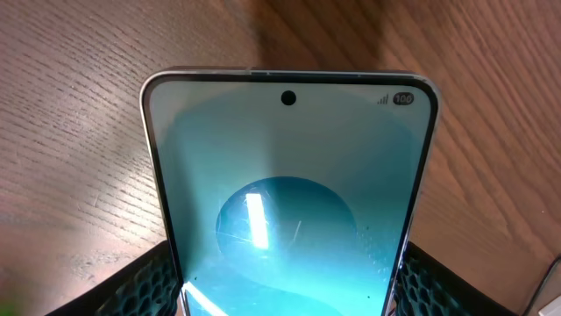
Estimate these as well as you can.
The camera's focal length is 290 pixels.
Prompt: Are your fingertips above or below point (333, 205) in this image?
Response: Below

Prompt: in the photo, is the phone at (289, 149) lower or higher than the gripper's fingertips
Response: Higher

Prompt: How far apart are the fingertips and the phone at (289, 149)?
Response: Approximately 1.7 inches

